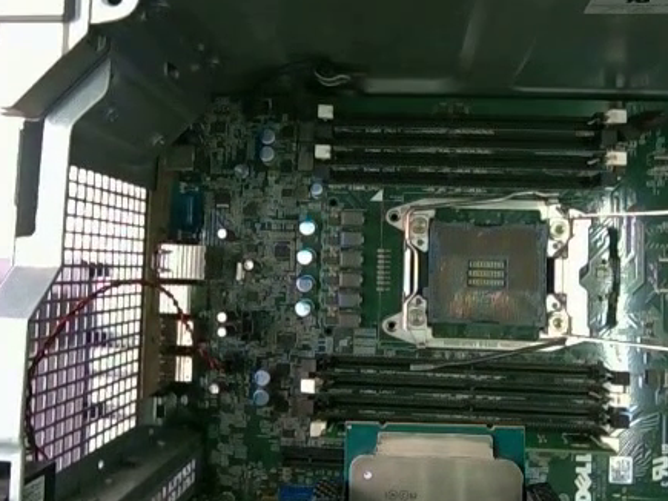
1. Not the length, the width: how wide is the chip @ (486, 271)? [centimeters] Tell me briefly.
The chip @ (486, 271) is roughly 5.9 cm across.
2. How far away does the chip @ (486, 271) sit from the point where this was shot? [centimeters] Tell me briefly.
The depth of the chip @ (486, 271) is 30.5 cm.
